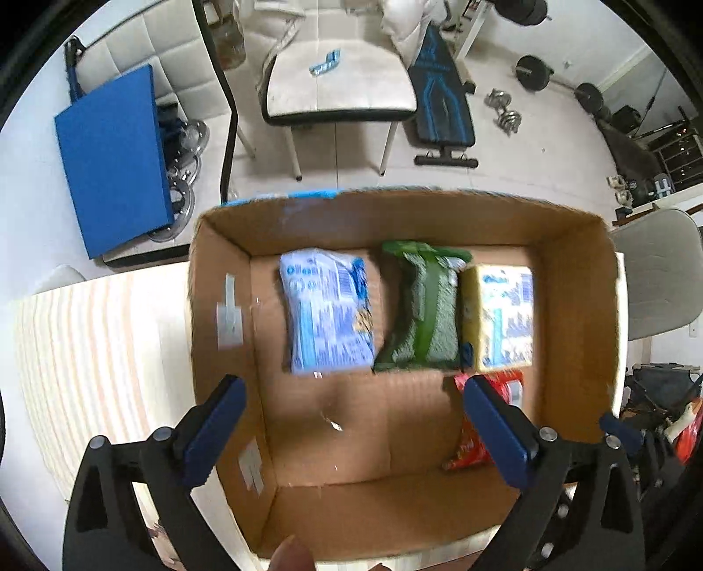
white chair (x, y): 338,84
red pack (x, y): 510,387
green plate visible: NO
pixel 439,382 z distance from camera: 23.4 centimeters
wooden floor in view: NO
